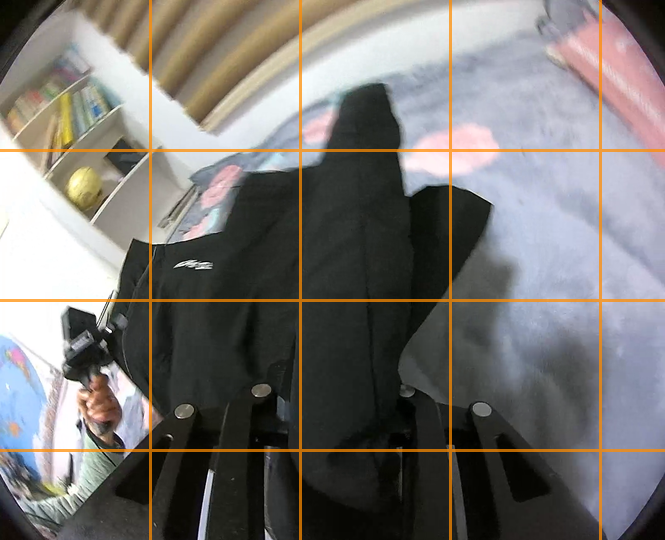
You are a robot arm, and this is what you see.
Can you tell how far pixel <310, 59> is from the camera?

26.1 in.

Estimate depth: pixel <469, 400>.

6.3 in.

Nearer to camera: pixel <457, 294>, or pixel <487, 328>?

Pixel <487, 328>.

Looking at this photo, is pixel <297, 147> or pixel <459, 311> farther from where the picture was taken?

Pixel <297, 147>.

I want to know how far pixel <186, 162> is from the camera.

46.6 in.

